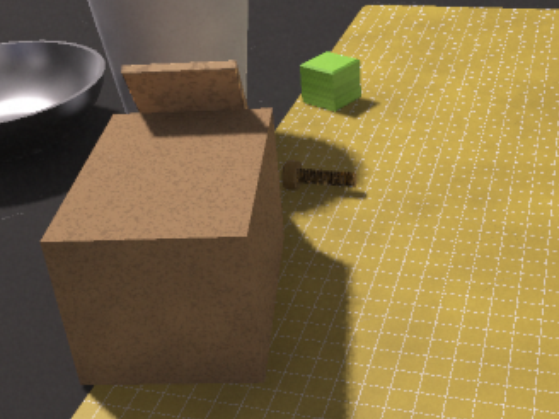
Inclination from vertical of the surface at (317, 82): 0°
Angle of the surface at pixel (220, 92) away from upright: 31°
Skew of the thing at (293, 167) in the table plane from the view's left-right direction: 17°
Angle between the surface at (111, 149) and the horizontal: 0°
